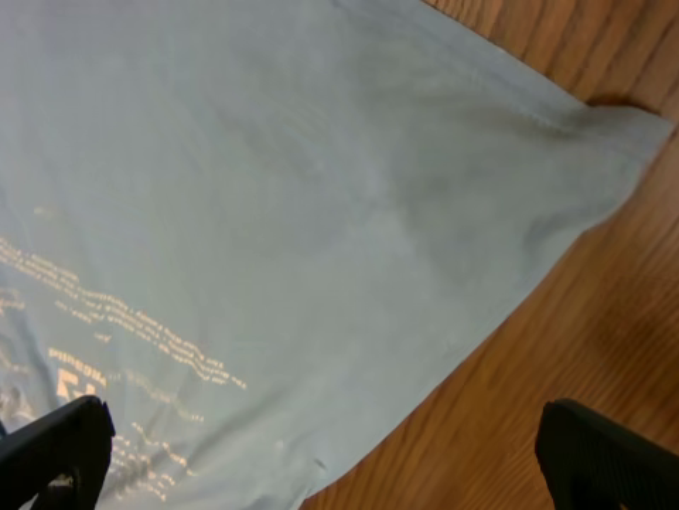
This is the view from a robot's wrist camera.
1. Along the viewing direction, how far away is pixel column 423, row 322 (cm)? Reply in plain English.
Along the camera's viewing axis, pixel column 423, row 322 is 24.7 cm out.
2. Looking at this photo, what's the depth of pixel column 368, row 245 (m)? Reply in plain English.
From the viewpoint of this photo, pixel column 368, row 245 is 0.235 m away.
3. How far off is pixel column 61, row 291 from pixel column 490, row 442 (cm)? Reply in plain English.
The 3D distance between pixel column 490, row 442 and pixel column 61, row 291 comes to 30.8 cm.
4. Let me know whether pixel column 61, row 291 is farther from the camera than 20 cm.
Yes
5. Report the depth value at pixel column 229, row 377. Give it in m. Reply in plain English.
The range from the camera to pixel column 229, row 377 is 0.316 m.
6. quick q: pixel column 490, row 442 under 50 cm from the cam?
Yes
